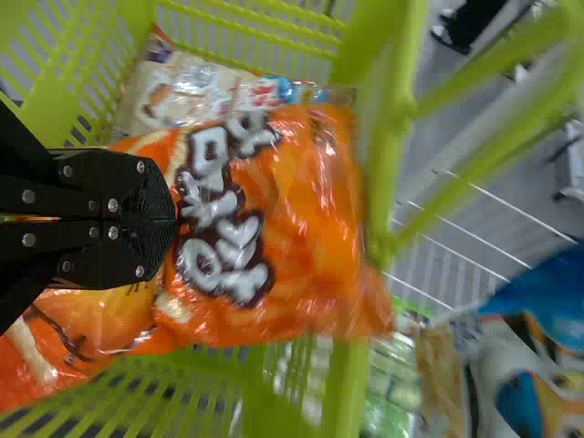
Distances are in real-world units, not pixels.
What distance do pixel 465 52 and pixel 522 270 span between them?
202.2 centimetres

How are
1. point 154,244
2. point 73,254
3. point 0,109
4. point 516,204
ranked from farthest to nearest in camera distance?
point 516,204 → point 154,244 → point 73,254 → point 0,109

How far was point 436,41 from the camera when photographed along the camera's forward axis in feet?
6.582

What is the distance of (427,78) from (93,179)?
6.702ft

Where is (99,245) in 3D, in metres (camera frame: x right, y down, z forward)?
(-0.067, 0.010, 0.121)

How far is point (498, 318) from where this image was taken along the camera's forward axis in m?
0.345

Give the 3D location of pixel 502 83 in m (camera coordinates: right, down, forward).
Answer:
(1.156, -0.751, 1.999)

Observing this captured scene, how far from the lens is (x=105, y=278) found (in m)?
0.124

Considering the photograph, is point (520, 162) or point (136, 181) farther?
point (520, 162)

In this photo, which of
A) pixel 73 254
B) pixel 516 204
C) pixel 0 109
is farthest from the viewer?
pixel 516 204

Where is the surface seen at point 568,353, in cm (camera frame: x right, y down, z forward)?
(21.9, 11.0, 28.6)

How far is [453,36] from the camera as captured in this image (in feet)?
6.477

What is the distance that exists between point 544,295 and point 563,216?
5.701ft

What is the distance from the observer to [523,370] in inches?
11.89

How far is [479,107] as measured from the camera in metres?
1.897

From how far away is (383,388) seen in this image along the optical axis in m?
0.605

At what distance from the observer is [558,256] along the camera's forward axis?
32.3 centimetres

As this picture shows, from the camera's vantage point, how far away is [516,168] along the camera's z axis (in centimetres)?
178.6

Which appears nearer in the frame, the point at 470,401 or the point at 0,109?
the point at 0,109

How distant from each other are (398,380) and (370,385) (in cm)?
4.8

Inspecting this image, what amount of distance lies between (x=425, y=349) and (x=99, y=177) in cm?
37.9

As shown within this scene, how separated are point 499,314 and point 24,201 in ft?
1.258

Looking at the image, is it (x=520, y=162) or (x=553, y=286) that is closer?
(x=553, y=286)
